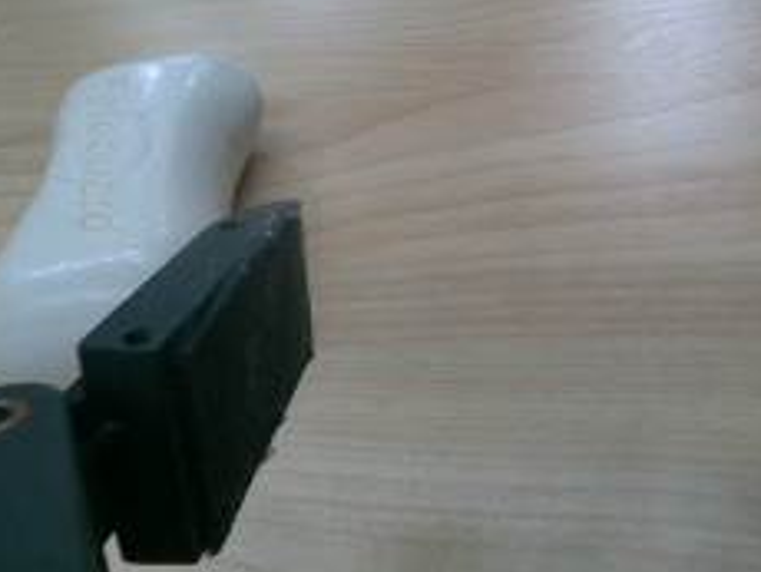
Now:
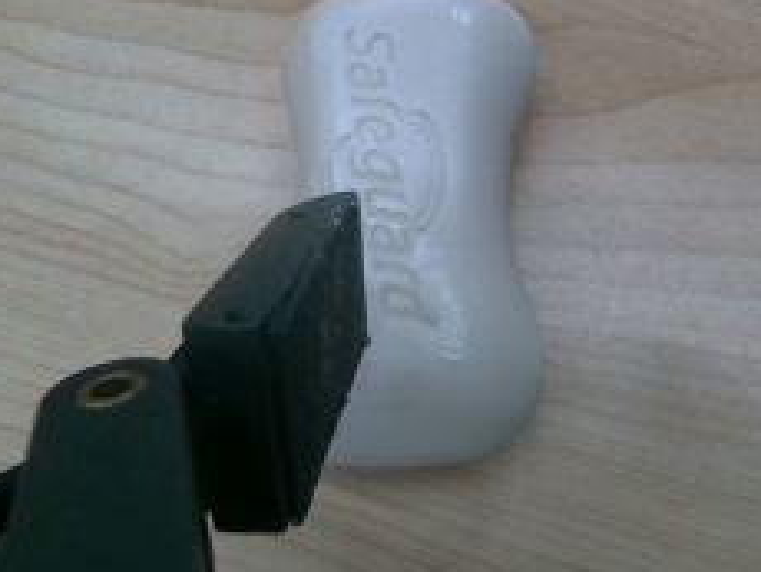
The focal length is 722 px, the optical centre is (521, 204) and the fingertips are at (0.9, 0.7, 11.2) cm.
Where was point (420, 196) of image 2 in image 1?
[128, 158]
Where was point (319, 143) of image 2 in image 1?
[57, 148]
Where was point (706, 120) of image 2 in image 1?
[418, 131]
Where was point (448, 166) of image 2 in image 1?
[157, 139]
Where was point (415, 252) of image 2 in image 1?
[115, 191]
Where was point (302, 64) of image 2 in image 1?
[57, 111]
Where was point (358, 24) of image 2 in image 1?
[105, 77]
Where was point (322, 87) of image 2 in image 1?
[68, 116]
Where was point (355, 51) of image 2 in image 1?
[98, 91]
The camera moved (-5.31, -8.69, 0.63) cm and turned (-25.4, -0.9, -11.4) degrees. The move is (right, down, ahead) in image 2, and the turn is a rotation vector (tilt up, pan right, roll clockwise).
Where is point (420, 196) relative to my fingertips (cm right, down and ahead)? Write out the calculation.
Match in image 1: (128, 158)
Lens distortion: small
With the camera's turn undone = (128, 158) rotated by (25.4, 0.9, 11.4) degrees = (132, -288)
Disparity in y = -288 - 196 = -484 px
Pixels from centre = -288 - 204 = -492 px
Depth = (focal length * move down - pixels from centre * move ahead) / disparity = (722 * (-8.69) - (-492) * 0.63) / (-484) = (-6274.18 - (-309.96)) / (-484) = -5964.22 / (-484) = 12.3 cm
Right of the camera = (x - centre x) * depth / focal length = (420 - 521) * 12.3 / 722 = -1.7 cm
Down from the camera = (y - centre y) * depth / focal length = (196 - 204) * 12.3 / 722 = -0.1 cm
Offset = (right, down, depth) - fingertips = (-1.7, -0.1, 12.3) - (0.9, 0.7, 11.2) = (-2.6, -0.8, 1.1) cm
Would closing now pinch that exact spot? maybe
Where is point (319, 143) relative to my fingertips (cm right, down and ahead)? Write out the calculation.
Match in image 1: (57, 148)
Lens distortion: small
With the camera's turn undone = (57, 148) rotated by (25.4, 0.9, 11.4) degrees = (49, -320)
Disparity in y = -320 - 143 = -463 px
Pixels from centre = -320 - 204 = -524 px
Depth = (focal length * move down - pixels from centre * move ahead) / disparity = (722 * (-8.69) - (-524) * 0.63) / (-463) = (-6274.18 - (-330.12)) / (-463) = -5944.06 / (-463) = 12.8 cm
Right of the camera = (x - centre x) * depth / focal length = (319 - 521) * 12.8 / 722 = -3.6 cm
Down from the camera = (y - centre y) * depth / focal length = (143 - 204) * 12.8 / 722 = -1.1 cm
Offset = (right, down, depth) - fingertips = (-3.6, -1.1, 12.8) - (0.9, 0.7, 11.2) = (-4.5, -1.8, 1.6) cm
Would closing now pinch that exact spot? no
